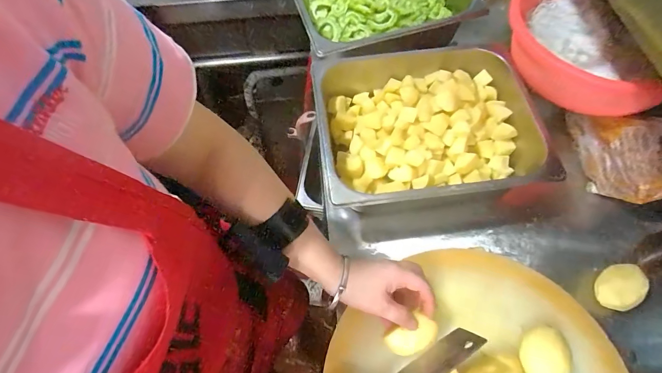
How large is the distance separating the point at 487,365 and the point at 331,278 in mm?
197

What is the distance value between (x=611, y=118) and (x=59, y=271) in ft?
2.009

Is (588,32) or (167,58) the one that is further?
(588,32)

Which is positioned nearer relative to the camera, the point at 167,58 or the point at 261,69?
the point at 167,58

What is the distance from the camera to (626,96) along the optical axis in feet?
1.456

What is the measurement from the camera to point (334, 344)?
1.434ft

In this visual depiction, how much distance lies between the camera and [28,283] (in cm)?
14.6

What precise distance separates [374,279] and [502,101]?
346 millimetres

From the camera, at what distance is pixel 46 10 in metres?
0.160

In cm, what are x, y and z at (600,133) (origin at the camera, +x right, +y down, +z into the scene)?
(37.6, -7.3, 49.6)

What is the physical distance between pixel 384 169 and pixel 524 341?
0.904 ft

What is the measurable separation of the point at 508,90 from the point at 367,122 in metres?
0.217

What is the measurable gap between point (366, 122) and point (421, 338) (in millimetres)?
319

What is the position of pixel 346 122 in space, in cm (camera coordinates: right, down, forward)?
(2.5, -10.1, 56.0)

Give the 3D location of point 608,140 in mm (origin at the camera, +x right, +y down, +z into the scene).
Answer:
(379, -63, 485)

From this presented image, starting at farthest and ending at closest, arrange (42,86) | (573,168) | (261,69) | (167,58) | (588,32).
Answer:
(261,69) > (573,168) > (588,32) > (167,58) > (42,86)

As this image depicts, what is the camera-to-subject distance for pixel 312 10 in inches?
26.35

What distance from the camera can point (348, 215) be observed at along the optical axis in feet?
1.772

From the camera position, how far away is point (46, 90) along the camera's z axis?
5.98 inches

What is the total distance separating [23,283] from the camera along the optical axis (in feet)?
0.475

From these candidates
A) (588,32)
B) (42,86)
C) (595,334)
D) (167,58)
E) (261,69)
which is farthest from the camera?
(261,69)

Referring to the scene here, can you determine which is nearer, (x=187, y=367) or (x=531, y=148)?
(x=187, y=367)

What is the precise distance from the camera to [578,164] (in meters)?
0.553
